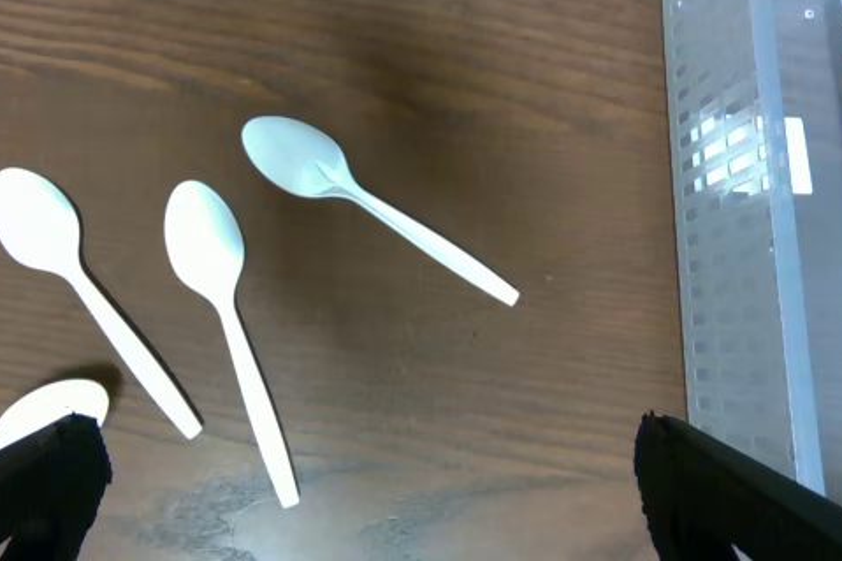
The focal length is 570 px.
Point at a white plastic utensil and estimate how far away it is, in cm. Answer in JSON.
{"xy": [34, 217], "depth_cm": 28.7}
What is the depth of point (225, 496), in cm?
27.0
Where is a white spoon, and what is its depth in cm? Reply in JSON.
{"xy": [203, 227], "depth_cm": 29.0}
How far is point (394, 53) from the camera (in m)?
0.318
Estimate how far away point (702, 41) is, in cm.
28.4
